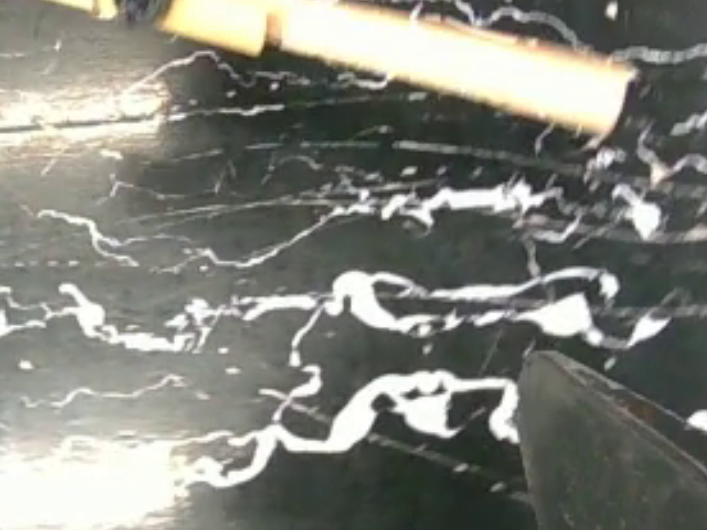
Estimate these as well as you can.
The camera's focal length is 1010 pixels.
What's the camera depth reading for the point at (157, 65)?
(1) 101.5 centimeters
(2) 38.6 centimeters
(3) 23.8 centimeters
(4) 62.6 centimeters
(2) 38.6 centimeters
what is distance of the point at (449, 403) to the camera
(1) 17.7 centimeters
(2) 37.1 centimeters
(2) 37.1 centimeters
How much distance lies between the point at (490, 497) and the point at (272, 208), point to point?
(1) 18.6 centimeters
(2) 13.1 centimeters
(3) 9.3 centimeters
(2) 13.1 centimeters
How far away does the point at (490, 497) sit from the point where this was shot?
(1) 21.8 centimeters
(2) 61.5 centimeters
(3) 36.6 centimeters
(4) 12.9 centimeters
(3) 36.6 centimeters
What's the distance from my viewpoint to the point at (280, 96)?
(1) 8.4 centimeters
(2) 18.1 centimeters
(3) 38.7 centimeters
(3) 38.7 centimeters
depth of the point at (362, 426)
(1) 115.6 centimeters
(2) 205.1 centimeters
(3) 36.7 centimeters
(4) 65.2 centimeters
(3) 36.7 centimeters
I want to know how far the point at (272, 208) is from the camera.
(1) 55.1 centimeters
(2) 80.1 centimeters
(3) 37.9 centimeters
(3) 37.9 centimeters
